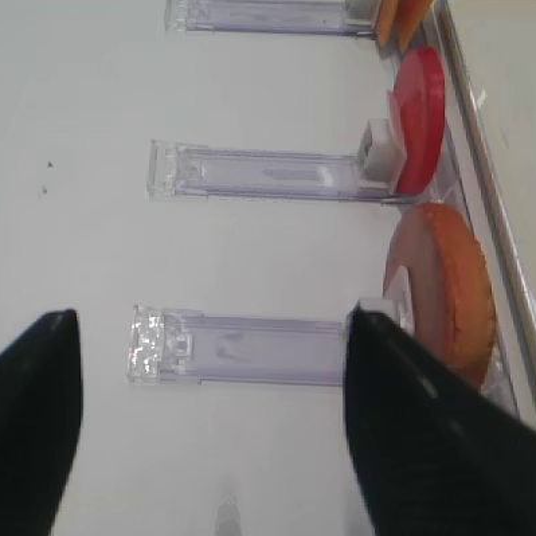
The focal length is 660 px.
1. Distance of the tray at (535, 38) from the lens? Use millimeters. No need to be exact. Just the number.
481
2. Exercise: find the lateral displacement from the fingertips to the tray at (535, 38). Use millimeters. No need to be exact. Just the number. Count left as positive.
-239
